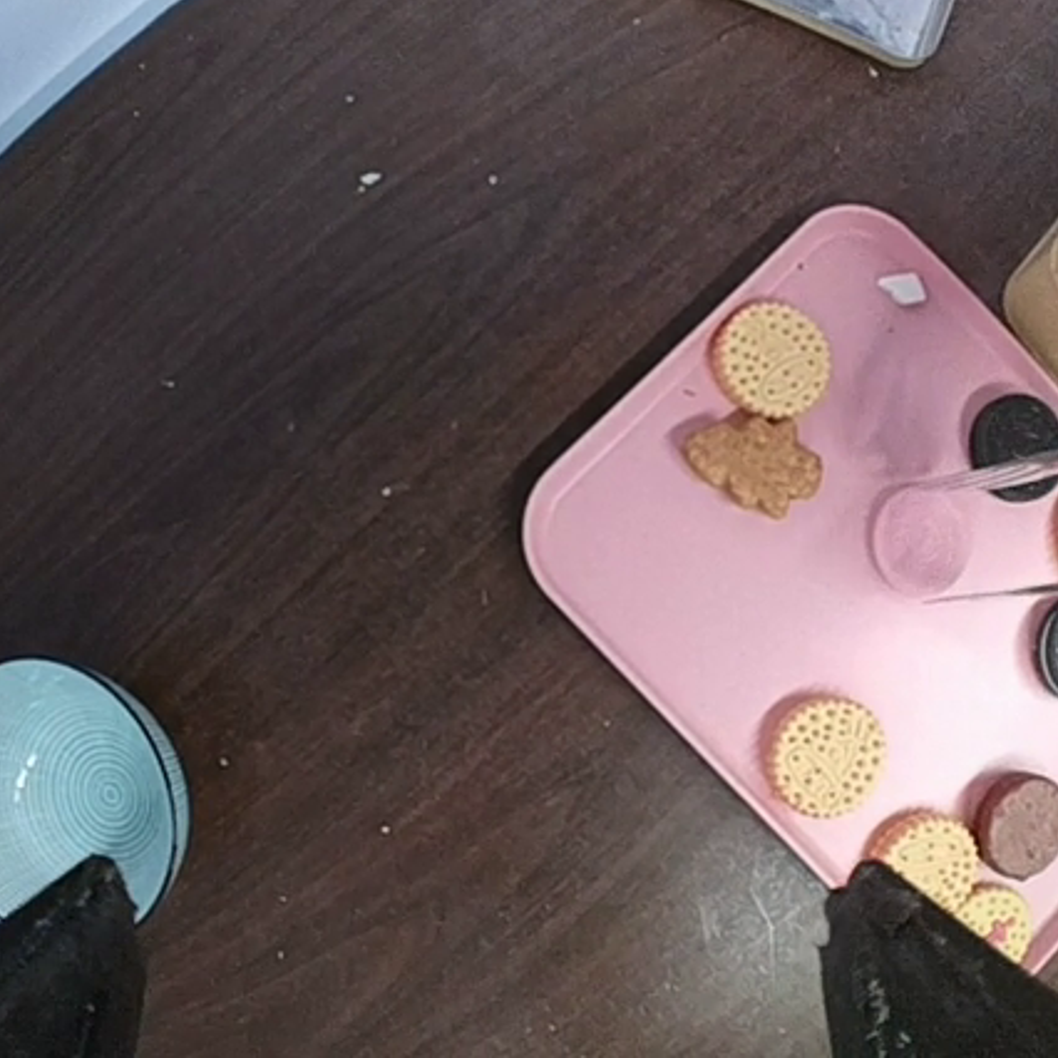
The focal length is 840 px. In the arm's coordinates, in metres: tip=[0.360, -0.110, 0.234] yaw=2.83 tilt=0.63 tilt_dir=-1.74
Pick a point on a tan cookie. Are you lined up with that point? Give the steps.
Tan cookie: pixel (768, 351)
Where the gripper would land, going straight down: (541, 738)
Error right in the image ≈ 0.092 m
Error up in the image ≈ 0.149 m
Image right, in the arm's axes = (cos(yaw), sin(yaw)) = (cos(2.83), sin(2.83)) = (-0.952, 0.307)
Image up, in the arm's axes = (-sin(yaw), cos(yaw)) = (-0.307, -0.952)
Move = error right * image right + error up * image up = 0.092 * (-0.952, 0.307) + 0.149 * (-0.307, -0.952) = (-0.133, -0.114) m
New position = tip + move = (0.360, -0.110) + (-0.133, -0.114) = (0.227, -0.224) m
Length of the move = sqrt((-0.133)^2 + (-0.114)^2) = 0.175 m
Lined up (within 0.02 m)? 0.175 >= 0.02, so no
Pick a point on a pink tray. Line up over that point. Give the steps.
Pink tray: pixel (731, 612)
Where the gripper would land, going straight down: (541, 738)
Error right in the image ≈ 0.074 m
Error up in the image ≈ 0.048 m
Image right, in the arm's axes = (cos(yaw), sin(yaw)) = (cos(2.83), sin(2.83)) = (-0.952, 0.307)
Image up, in the arm's axes = (-sin(yaw), cos(yaw)) = (-0.307, -0.952)
Move = error right * image right + error up * image up = 0.074 * (-0.952, 0.307) + 0.048 * (-0.307, -0.952) = (-0.085, -0.023) m
New position = tip + move = (0.360, -0.110) + (-0.085, -0.023) = (0.275, -0.133) m
Length of the move = sqrt((-0.085)^2 + (-0.023)^2) = 0.088 m
Lined up before moving (within 0.02 m)? 0.088 >= 0.02, so no
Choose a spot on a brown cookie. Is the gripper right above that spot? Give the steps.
Brown cookie: pixel (753, 460)
Where the gripper would land, going straight down: (541, 738)
Error right in the image ≈ 0.083 m
Error up in the image ≈ 0.105 m
Image right, in the arm's axes = (cos(yaw), sin(yaw)) = (cos(2.83), sin(2.83)) = (-0.952, 0.307)
Image up, in the arm's axes = (-sin(yaw), cos(yaw)) = (-0.307, -0.952)
Move = error right * image right + error up * image up = 0.083 * (-0.952, 0.307) + 0.105 * (-0.307, -0.952) = (-0.111, -0.074) m
New position = tip + move = (0.360, -0.110) + (-0.111, -0.074) = (0.249, -0.184) m
Length of the move = sqrt((-0.111)^2 + (-0.074)^2) = 0.133 m
Lined up (within 0.02 m)? 0.133 >= 0.02, so no
